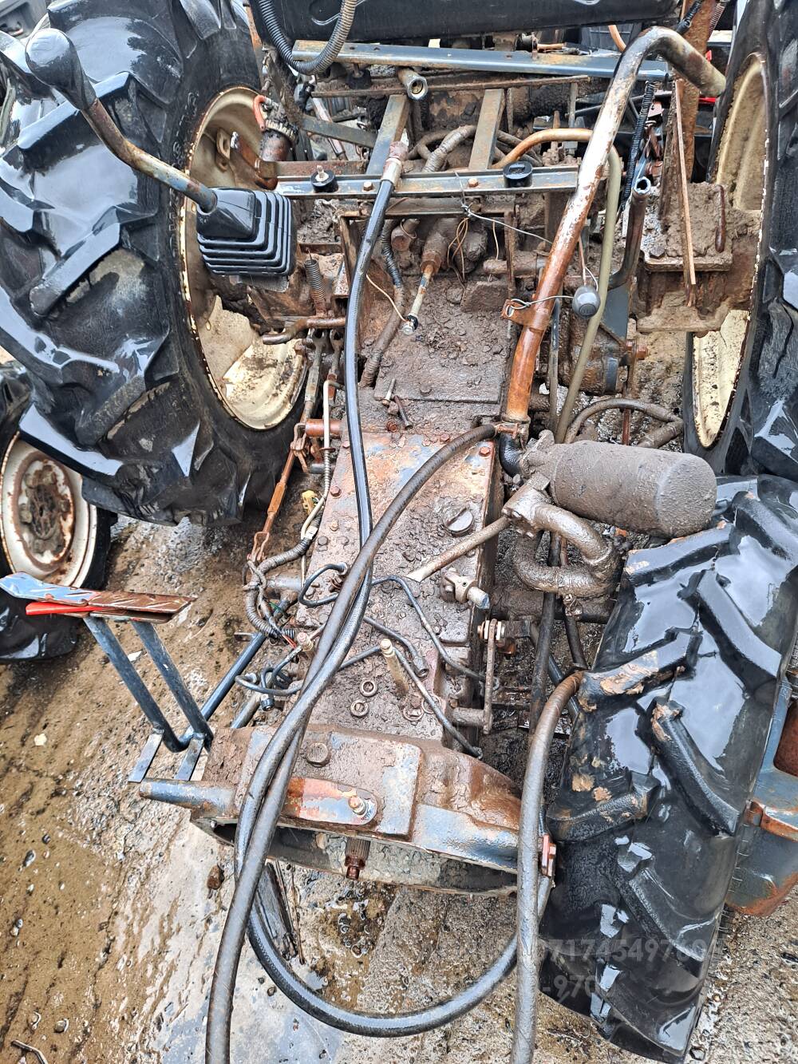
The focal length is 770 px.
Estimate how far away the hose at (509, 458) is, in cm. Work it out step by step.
Opposite edges: (509, 434), (511, 477)
Actual size ≈ 6.2 cm
Size in the image = √((511 - 509)² + (477 - 434)²) = 43 px
Distance from the camera = focal length · actual size / size in the image = 770 · 6.2 / 43 = 111.0 cm
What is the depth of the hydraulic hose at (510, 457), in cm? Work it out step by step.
Opposite edges: (510, 434), (511, 477)
Actual size ≈ 6.1 cm
Size in the image = √((511 - 510)² + (477 - 434)²) = 43 px
Distance from the camera = focal length · actual size / size in the image = 770 · 6.1 / 43 = 109.2 cm
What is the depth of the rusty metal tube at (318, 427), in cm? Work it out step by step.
Opposite edges: (304, 428), (342, 428)
Actual size ≈ 5.7 cm
Size in the image = 342 - 304 = 38 px
Distance from the camera = focal length · actual size / size in the image = 770 · 5.7 / 38 = 115.5 cm
